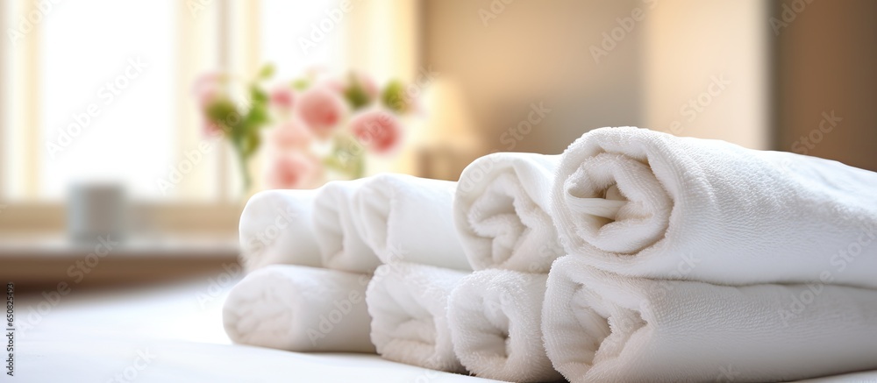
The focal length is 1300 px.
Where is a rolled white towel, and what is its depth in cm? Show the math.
Pixel: (300, 310)
Edges: (223, 307), (367, 314)
Size in the image = √((367 - 223)² + (314 - 307)²) = 144 px
Real size ≈ 15.6 cm
Distance from the camera = focal length × real size / size in the image = 1300 × 15.6 / 144 = 140.8 cm
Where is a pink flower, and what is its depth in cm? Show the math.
Pixel: (293, 171)
Edges: (267, 176), (319, 166)
Size in the image = √((319 - 267)² + (176 - 166)²) = 53 px
Real size ≈ 9.2 cm
Distance from the camera = focal length × real size / size in the image = 1300 × 9.2 / 53 = 225.7 cm
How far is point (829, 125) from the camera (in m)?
2.170
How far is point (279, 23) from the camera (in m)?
2.910
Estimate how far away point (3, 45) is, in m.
2.801
